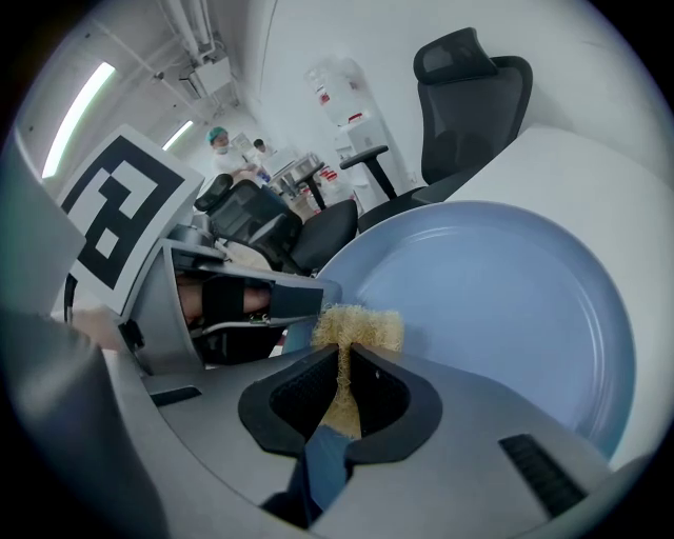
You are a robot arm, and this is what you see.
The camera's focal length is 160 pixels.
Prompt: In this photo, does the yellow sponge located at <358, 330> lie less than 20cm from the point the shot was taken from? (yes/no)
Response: yes

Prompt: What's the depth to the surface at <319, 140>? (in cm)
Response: about 167.8cm

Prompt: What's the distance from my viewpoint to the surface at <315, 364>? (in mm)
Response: about 78mm

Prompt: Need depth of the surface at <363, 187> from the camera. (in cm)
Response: about 115.2cm

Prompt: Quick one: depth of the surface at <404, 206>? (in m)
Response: about 0.707m

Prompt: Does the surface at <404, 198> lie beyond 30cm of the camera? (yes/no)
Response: yes

